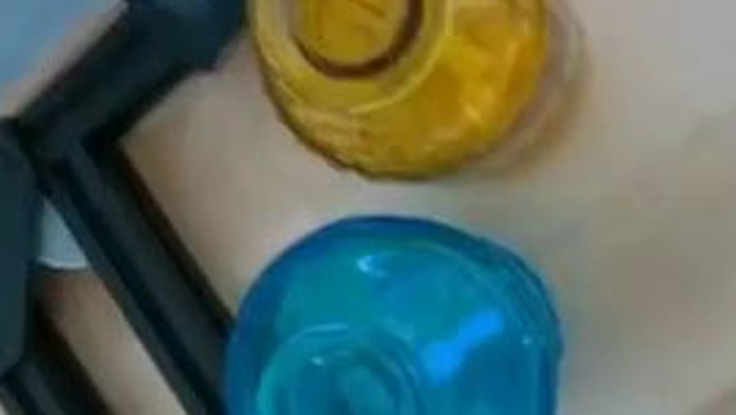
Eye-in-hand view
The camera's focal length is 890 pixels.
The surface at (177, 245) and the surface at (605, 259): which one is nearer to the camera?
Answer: Closer: the surface at (605, 259)
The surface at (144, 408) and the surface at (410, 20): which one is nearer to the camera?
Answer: Closer: the surface at (410, 20)
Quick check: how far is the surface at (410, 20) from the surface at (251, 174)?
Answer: approx 0.121 m
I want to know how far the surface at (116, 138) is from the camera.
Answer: Roughly 0.278 m from the viewpoint.
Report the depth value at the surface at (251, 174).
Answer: I'd say 0.270 m.
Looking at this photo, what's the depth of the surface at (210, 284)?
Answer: Looks like 0.276 m.
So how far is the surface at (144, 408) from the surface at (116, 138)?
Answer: About 0.084 m, straight-line.
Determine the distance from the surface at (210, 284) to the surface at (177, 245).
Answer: 0.015 m or so.
